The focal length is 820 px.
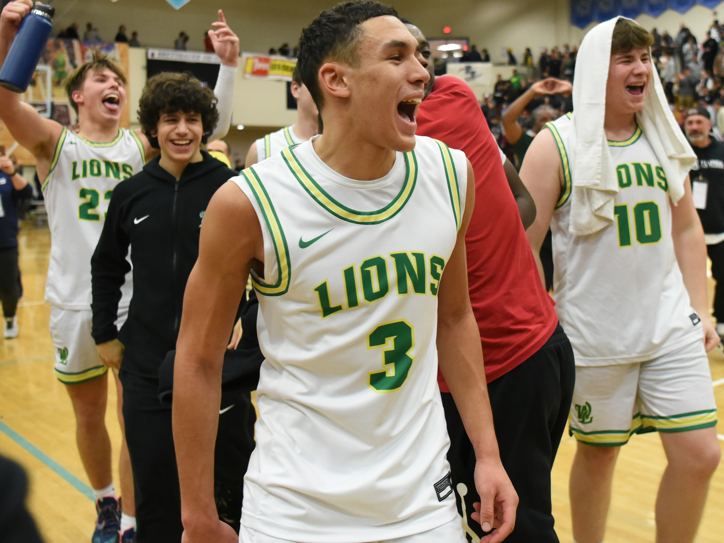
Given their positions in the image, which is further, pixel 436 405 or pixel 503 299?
pixel 503 299

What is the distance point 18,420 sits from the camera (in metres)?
5.71

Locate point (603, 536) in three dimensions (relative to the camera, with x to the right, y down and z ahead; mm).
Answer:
(899, 985, 3030)

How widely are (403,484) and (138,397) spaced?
4.89 ft

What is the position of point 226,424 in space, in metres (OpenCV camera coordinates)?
(-0.49, 0.55, 2.98)

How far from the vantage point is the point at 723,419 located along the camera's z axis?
5.20 meters

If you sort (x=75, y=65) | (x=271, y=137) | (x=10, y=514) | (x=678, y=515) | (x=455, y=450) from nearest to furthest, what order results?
(x=10, y=514), (x=455, y=450), (x=678, y=515), (x=271, y=137), (x=75, y=65)

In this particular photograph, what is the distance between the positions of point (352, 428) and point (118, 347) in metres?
1.70

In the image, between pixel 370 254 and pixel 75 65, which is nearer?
pixel 370 254

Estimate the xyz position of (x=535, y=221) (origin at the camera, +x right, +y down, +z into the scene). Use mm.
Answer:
(591, -170, 2790)

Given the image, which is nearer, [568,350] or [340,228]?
[340,228]

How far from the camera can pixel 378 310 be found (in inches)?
68.1

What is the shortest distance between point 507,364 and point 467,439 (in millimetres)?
232

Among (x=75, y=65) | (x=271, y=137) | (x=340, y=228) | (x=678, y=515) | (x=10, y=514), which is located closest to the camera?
(x=10, y=514)

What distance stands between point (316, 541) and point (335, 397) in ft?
0.94

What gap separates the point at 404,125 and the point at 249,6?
1180 inches

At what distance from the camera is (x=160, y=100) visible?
2.96m

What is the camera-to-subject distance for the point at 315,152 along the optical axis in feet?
5.94

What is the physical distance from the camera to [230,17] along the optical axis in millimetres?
29368

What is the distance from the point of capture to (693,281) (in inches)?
120

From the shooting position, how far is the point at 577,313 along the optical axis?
2.86 metres

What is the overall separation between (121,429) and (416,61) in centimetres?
304

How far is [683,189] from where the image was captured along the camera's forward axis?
285cm
